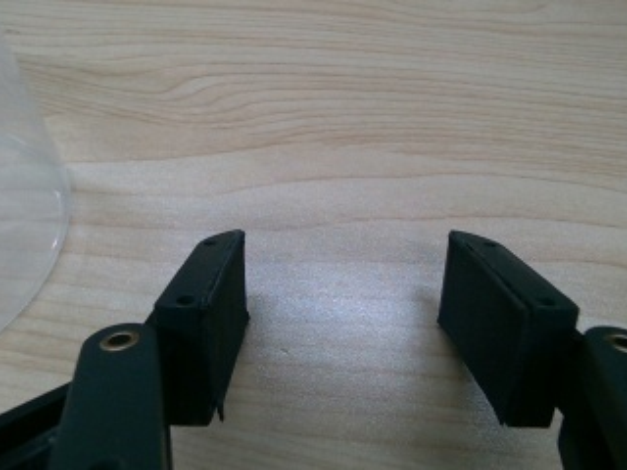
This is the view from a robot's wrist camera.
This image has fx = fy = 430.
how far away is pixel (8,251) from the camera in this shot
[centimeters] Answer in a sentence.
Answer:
The camera sees pixel (8,251) at a depth of 10.0 cm.
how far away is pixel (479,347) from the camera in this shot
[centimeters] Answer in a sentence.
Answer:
The camera sees pixel (479,347) at a depth of 7.9 cm.
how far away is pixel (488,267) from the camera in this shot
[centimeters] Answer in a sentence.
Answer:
The camera sees pixel (488,267) at a depth of 7.7 cm.
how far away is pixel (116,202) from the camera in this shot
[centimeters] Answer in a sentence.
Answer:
The camera sees pixel (116,202) at a depth of 12.6 cm.
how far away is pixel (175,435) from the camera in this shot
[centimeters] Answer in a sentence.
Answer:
The camera sees pixel (175,435) at a depth of 9.3 cm.
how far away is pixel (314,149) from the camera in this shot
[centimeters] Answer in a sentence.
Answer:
The camera sees pixel (314,149) at a depth of 13.9 cm.
